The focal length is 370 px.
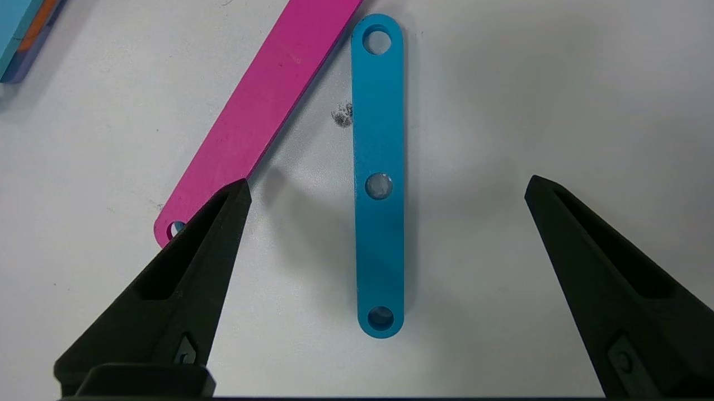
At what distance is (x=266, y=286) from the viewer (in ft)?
0.485

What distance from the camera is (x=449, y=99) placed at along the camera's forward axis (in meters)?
0.132

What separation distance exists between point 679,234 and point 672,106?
0.047 meters

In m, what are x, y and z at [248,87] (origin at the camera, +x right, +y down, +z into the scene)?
(-0.037, -0.039, 0.126)

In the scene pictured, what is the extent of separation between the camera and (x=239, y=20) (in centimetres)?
13.3

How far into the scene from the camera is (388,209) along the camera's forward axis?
132 millimetres

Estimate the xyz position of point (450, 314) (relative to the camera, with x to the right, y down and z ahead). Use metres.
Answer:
(0.037, 0.046, 0.144)

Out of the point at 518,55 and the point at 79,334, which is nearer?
the point at 518,55

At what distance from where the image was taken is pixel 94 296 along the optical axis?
15.4 centimetres

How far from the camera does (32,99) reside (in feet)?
0.468

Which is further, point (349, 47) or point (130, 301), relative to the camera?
point (349, 47)

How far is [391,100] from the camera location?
0.415 ft

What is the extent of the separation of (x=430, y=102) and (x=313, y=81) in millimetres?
44

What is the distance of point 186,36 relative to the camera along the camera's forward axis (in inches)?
5.33

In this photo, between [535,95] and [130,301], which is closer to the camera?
[130,301]

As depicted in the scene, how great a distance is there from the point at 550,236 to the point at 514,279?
0.039 m

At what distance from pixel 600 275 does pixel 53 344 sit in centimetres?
21.0

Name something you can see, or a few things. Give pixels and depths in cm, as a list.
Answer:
- short light-blue perforated bar [378, 184]: 13.4 cm
